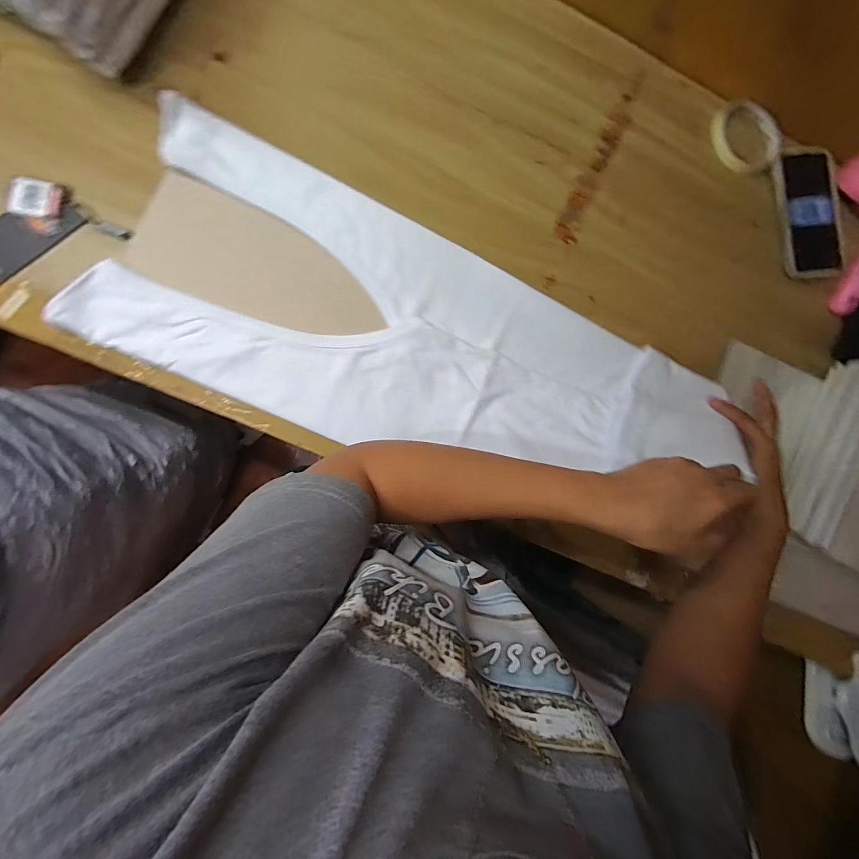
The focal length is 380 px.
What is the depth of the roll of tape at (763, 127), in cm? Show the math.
Endpoints: (709, 137), (782, 137)
Physical size ~ 9.1 cm
Size in the image = 782 - 709 = 73 px
Depth = focal length * physical size / size in the image = 380 * 9.1 / 73 = 47.4 cm
